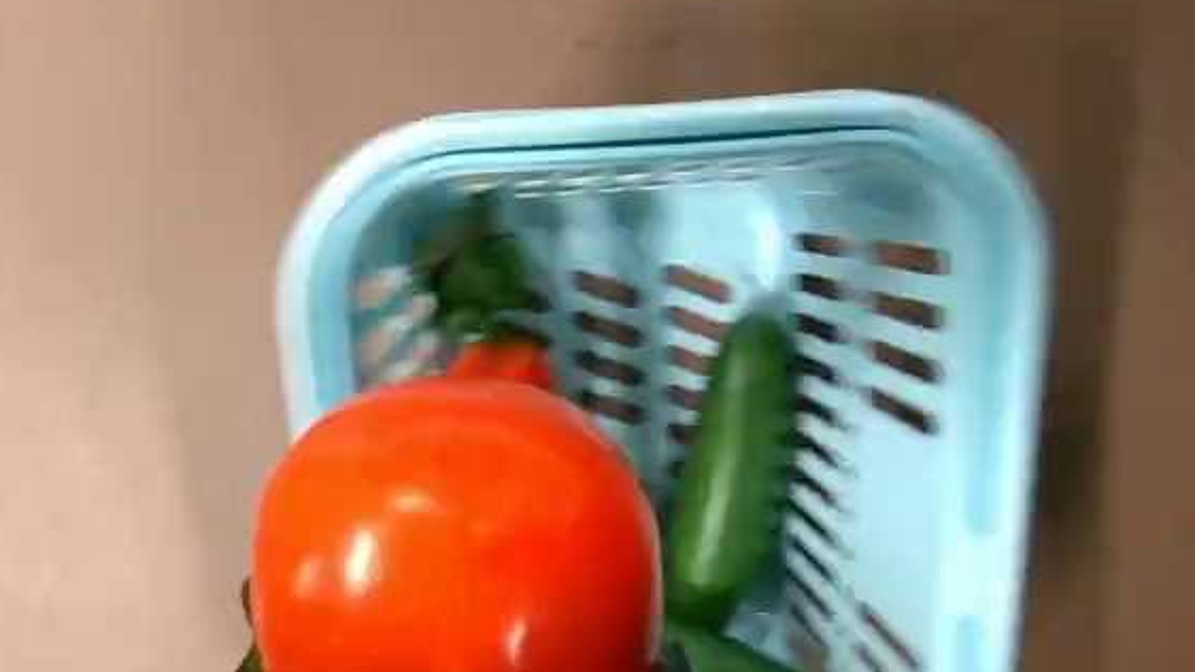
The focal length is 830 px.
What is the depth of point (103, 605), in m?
0.401
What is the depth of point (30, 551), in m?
0.394
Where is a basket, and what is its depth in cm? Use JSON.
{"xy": [685, 126], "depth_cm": 20.5}
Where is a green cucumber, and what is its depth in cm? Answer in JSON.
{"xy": [732, 464], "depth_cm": 34.0}
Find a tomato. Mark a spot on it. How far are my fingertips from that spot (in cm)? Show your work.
Where the fingertips would meet: at (472, 668), depth ~ 15.6 cm
Tomato: at (456, 619), depth ~ 10.9 cm
Ahead = object depth - fingertip depth = 10.9 - 15.6 = -4.7 cm
Right of the fingertips ~ 0.0 cm
Down from the fingertips ~ -2.3 cm
Distance = sqrt(ahead**2 + right**2 + down**2) = sqrt((-4.7)**2 + 0.0**2 + (-2.3)**2) = 5.2 cm
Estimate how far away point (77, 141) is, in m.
0.350
